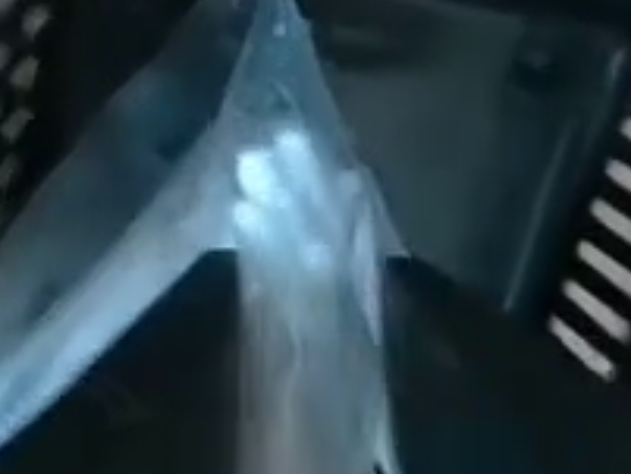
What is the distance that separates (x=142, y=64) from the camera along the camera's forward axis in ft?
0.470

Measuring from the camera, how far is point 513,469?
0.070 meters

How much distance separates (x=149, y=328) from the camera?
0.275 feet

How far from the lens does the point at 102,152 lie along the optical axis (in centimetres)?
14.0

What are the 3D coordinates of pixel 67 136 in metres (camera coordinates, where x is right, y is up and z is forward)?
(-0.036, 0.015, 0.145)

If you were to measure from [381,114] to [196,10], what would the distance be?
0.032m

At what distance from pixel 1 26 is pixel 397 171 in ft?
0.222

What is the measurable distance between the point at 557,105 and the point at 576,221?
0.021 m

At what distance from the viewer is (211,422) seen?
7.1 centimetres

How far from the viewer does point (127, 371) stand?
7.6cm

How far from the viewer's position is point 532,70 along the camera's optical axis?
154 mm

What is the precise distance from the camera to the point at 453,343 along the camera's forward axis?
84 millimetres

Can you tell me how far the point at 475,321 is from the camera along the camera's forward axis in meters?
0.089

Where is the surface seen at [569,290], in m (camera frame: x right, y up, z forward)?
(0.040, -0.008, 0.168)

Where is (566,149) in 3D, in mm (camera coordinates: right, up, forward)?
(38, 14, 159)
